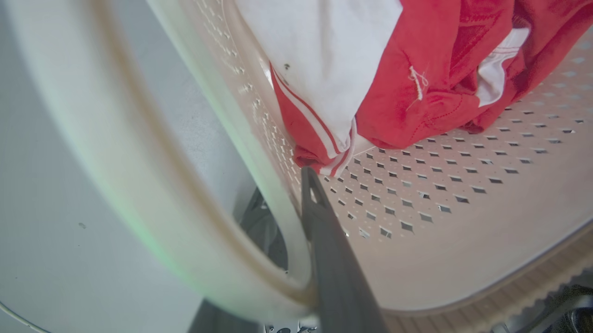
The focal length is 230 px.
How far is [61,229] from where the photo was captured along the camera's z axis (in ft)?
1.322

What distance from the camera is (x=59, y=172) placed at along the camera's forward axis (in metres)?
0.375

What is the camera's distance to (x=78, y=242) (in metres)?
0.413

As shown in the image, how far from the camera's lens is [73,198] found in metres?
0.394

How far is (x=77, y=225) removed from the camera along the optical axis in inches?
16.01

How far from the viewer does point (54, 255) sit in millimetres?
411
